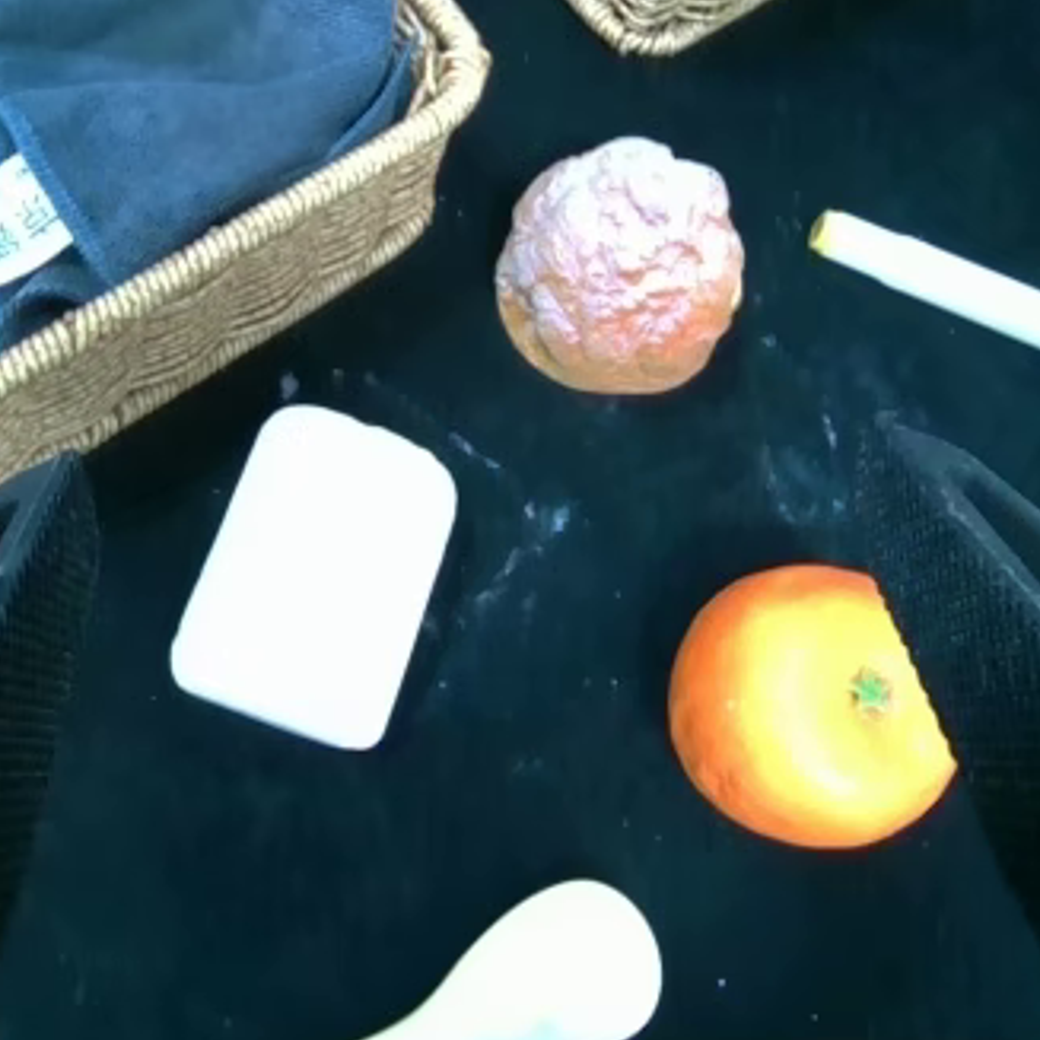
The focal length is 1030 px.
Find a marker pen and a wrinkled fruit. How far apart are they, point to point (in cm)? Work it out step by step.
Marker pen: at (1016, 306), depth: about 35.2 cm
Wrinkled fruit: at (621, 265), depth: about 28.4 cm
Offset in the image plane: about 15.2 cm
Depth offset = 35.2 - 28.4 = 6.8 cm
Straight-line distance = sqrt(offset in the image plane^2 + depth offset^2) = sqrt(15.2^2 + 6.8^2) = 16.7 cm
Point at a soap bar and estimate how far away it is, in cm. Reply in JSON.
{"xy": [316, 574], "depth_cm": 27.3}
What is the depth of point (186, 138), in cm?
26.3
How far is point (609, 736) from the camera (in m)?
0.295
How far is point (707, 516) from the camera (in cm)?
32.1
